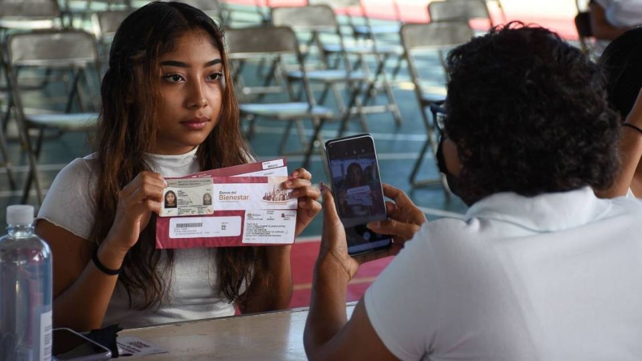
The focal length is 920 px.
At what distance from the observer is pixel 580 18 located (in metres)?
3.69

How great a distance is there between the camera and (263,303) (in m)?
2.11

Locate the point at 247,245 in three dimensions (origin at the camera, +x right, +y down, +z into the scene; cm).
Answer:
(-15, 13, 182)

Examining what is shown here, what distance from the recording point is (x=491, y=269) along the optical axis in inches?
46.1

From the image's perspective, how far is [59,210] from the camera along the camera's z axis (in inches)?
74.5

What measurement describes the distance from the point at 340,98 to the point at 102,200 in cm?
704

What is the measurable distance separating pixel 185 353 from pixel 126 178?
0.46 meters

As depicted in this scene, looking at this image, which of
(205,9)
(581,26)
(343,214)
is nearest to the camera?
(343,214)

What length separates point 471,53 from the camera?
4.15ft

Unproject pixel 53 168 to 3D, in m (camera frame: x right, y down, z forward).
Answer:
(-1.83, -0.08, 6.28)

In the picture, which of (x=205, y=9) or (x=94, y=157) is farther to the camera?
(x=205, y=9)

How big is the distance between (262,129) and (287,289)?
5.92 m

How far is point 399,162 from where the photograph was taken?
22.6 ft

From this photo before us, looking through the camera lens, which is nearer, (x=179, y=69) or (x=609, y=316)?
(x=609, y=316)

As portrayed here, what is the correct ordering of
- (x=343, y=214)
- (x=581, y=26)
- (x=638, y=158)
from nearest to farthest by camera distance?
(x=343, y=214)
(x=638, y=158)
(x=581, y=26)

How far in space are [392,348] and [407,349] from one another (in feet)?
0.07

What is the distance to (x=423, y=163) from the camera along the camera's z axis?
7082 millimetres

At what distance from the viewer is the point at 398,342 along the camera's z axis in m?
1.21

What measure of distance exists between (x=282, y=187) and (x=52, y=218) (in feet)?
1.60

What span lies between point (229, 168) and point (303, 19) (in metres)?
5.77

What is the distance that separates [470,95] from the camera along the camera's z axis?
1.23m

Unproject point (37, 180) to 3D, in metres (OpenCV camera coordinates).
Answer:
(-1.55, 0.00, 5.03)

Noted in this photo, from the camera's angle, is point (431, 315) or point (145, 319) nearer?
point (431, 315)
